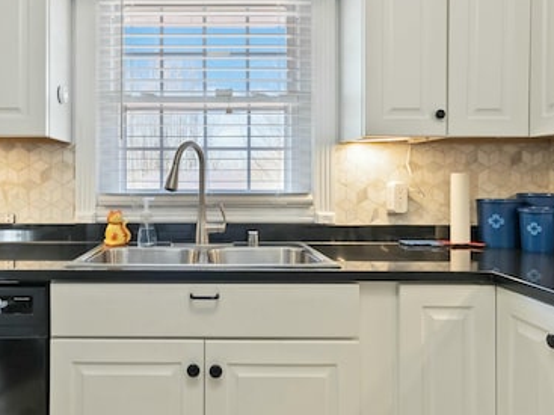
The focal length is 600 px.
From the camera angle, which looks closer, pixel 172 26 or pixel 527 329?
pixel 527 329

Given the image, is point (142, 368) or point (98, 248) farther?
point (98, 248)

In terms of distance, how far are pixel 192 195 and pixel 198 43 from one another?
2.05 feet

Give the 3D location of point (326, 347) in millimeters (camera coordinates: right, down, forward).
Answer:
(139, 404, 1773)

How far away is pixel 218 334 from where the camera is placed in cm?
173

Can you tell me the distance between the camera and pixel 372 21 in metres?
2.15

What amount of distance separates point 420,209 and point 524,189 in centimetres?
42

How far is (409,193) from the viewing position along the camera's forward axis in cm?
252

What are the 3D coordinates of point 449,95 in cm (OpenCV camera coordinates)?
(59, -39, 218)

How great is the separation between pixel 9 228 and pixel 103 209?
37 cm

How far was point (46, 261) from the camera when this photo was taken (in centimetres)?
182

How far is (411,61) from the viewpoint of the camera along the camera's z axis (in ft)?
7.09

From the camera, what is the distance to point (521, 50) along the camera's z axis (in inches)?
86.3

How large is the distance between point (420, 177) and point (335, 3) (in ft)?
2.56

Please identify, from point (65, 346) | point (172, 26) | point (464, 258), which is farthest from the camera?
point (172, 26)

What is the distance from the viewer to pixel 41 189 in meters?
2.33

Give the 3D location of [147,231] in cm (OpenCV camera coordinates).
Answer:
(-50, 9, 228)

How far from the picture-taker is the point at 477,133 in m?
2.20

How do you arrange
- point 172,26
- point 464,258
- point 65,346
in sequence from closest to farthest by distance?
point 65,346 < point 464,258 < point 172,26

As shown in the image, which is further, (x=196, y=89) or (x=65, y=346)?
(x=196, y=89)

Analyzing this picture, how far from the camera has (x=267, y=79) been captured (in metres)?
2.49

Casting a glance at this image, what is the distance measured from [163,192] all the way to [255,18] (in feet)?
2.64

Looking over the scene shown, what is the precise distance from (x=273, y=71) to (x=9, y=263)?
4.30ft
